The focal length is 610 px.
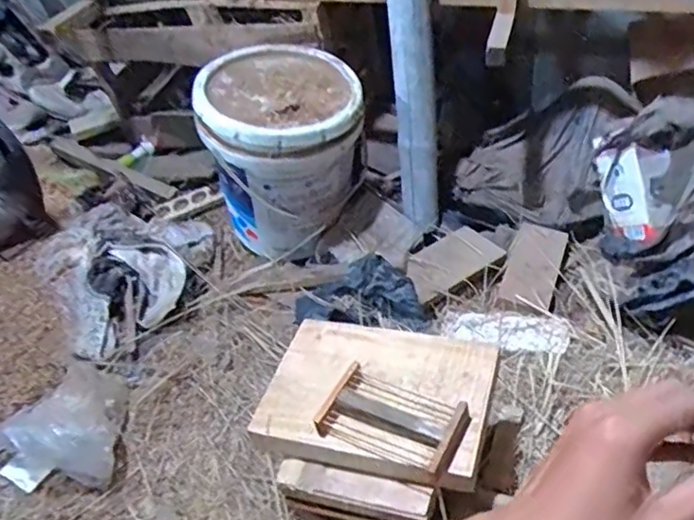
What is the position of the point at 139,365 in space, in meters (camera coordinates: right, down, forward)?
(-0.346, 0.178, 1.069)

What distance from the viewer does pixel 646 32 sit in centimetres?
130.0

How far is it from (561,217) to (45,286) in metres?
1.000

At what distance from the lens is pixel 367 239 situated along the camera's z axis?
1.223 meters

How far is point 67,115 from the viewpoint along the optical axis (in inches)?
63.56

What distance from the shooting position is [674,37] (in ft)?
4.144

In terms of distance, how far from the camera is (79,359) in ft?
3.483

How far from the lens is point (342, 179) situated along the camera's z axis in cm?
115.4

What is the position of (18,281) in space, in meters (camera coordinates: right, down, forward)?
(-0.613, 0.042, 1.215)

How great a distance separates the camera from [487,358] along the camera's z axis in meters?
0.767

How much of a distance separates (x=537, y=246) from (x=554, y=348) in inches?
10.33

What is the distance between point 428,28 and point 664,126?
1.537ft

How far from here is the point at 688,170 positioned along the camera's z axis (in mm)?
1091

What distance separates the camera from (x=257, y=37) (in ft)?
4.058

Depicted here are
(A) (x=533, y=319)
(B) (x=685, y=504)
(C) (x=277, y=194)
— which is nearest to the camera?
(B) (x=685, y=504)

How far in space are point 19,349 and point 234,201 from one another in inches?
18.00

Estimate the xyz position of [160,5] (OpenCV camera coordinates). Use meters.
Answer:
(-0.407, -0.563, 1.404)

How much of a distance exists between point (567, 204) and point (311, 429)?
738 millimetres

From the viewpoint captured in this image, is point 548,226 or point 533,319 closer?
point 533,319

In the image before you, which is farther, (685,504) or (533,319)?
(533,319)

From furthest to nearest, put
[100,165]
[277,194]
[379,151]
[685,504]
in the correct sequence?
[379,151], [100,165], [277,194], [685,504]

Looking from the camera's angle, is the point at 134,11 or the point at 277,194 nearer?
the point at 277,194

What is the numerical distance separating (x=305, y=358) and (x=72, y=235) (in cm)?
61.7
